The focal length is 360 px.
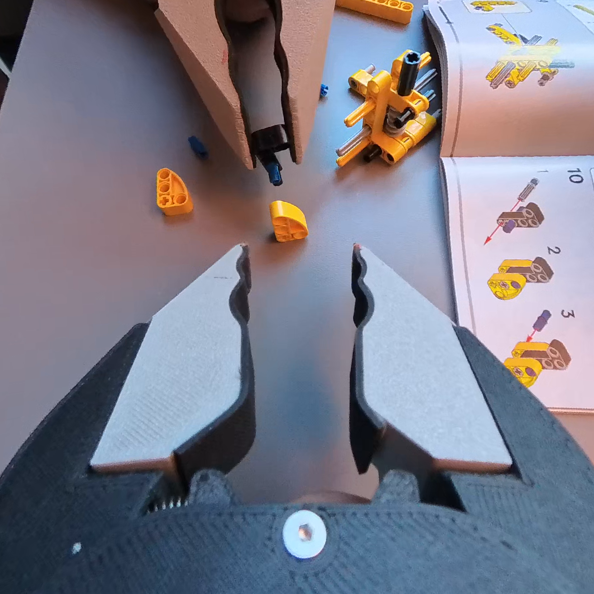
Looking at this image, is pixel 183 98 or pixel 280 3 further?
pixel 183 98

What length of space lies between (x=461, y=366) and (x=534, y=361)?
0.294ft

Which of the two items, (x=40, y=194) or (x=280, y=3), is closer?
(x=280, y=3)

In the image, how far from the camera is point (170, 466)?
0.210 feet

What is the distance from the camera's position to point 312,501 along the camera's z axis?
0.14 metres

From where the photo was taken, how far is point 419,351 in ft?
0.28

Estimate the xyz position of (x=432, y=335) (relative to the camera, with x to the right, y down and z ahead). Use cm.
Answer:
(3.4, 0.9, 9.0)

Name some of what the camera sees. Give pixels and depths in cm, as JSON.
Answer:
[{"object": "yellow assembly", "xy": [390, 112], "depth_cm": 17.0}, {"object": "loose blue pin", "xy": [197, 146], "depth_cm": 19.1}, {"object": "open booklet", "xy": [573, 272], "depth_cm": 15.7}, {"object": "yellow beam", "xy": [374, 4], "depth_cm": 21.1}]

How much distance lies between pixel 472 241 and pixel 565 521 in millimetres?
130

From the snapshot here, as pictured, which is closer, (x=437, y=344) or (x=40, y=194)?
(x=437, y=344)

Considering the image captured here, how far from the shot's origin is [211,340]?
8.9 centimetres

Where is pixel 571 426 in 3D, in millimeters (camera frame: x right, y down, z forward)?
(106, 50, 141)

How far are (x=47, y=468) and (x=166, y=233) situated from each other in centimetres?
13.4

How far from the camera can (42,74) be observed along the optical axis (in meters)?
0.22

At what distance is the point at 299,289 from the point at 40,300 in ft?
0.40

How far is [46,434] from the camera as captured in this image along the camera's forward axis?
68 millimetres

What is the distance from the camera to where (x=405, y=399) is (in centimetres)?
7.4

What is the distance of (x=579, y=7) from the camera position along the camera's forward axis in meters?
0.19
